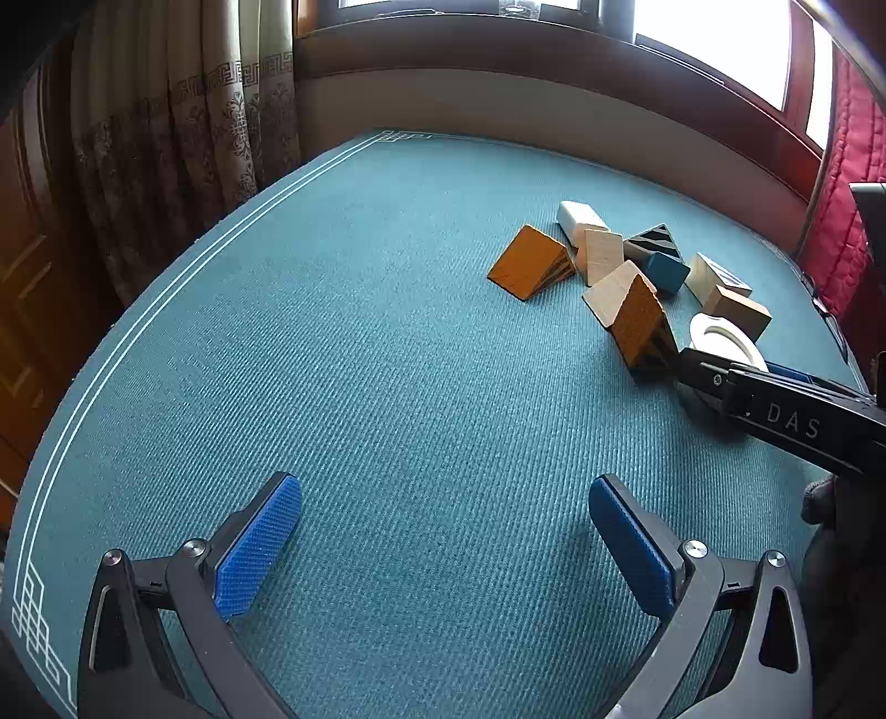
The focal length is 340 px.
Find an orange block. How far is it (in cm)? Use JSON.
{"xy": [533, 263], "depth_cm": 17.9}
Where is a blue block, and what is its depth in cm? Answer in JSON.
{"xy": [663, 270], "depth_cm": 19.3}
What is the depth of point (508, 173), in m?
0.32
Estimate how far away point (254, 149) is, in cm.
48.9
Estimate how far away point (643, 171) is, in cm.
41.9
